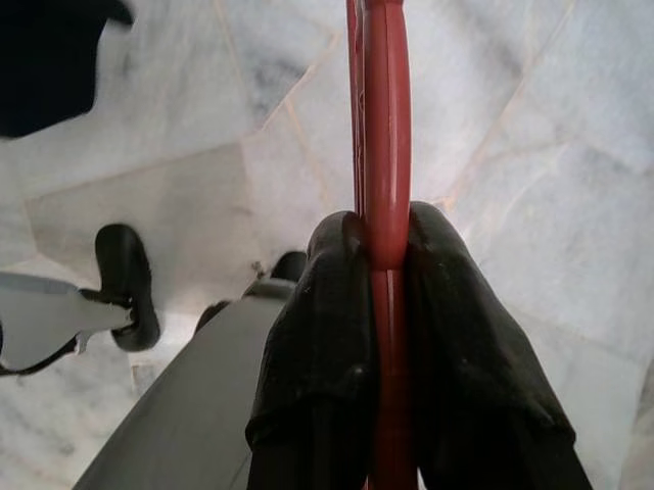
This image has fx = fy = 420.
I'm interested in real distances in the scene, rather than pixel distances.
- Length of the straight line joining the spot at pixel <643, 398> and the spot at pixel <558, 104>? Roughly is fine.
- 52 cm
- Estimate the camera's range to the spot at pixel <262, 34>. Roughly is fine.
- 60 cm
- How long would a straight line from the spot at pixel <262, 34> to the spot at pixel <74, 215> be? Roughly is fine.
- 38 cm
